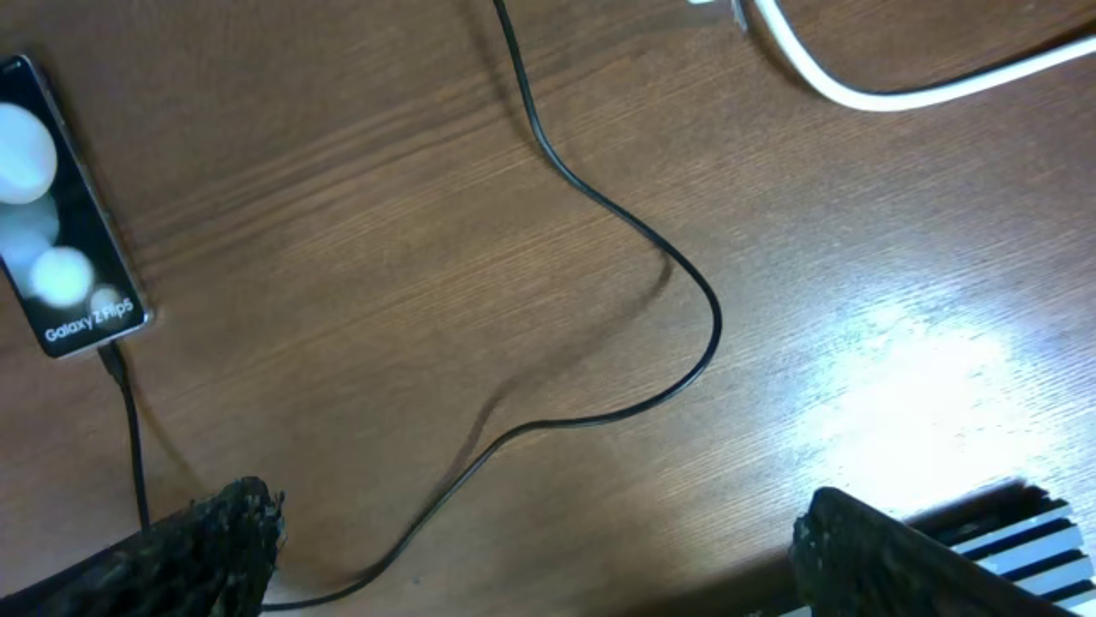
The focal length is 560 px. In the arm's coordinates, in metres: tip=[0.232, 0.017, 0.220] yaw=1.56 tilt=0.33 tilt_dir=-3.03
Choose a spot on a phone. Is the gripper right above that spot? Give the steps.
Phone: pixel (65, 268)
Spot straight below the gripper: (560, 328)
Gap right in the picture ≈ -0.292 m
Gap up in the picture ≈ 0.032 m
Picture right, in the arm's axes = (cos(yaw), sin(yaw)) = (cos(1.56), sin(1.56)) = (0.011, 1.000)
Picture up, in the arm's axes = (-sin(yaw), cos(yaw)) = (-1.000, 0.011)
Move = gap right * picture right + gap up * picture up = -0.292 * (0.011, 1.000) + 0.032 * (-1.000, 0.011) = (-0.035, -0.292) m
Goal = tip + move = (0.232, 0.017) + (-0.035, -0.292) = (0.197, -0.275) m
Distance to move = sqrt((-0.035)^2 + (-0.292)^2) = 0.294 m
Lined up (within 0.02 m)? 0.294 >= 0.02, so no
